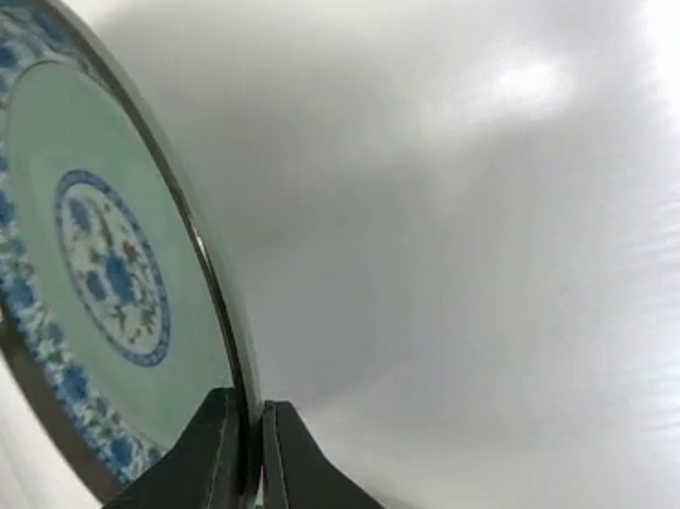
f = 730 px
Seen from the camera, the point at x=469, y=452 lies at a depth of 24.9cm.
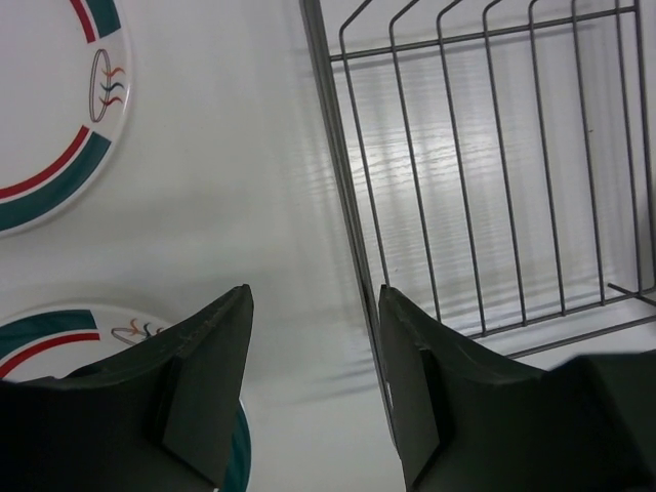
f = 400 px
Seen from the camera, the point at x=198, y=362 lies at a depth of 8.4cm.
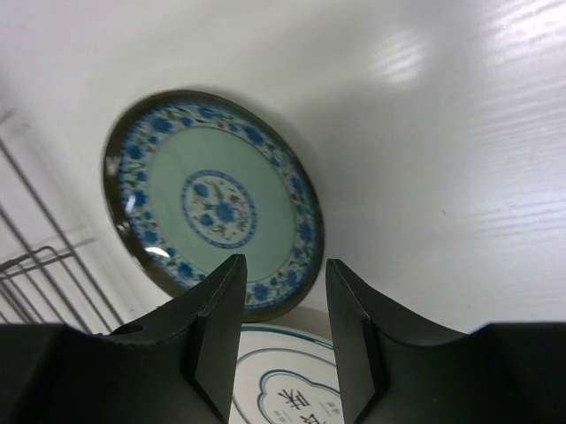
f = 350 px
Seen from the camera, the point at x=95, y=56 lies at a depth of 20.0cm.
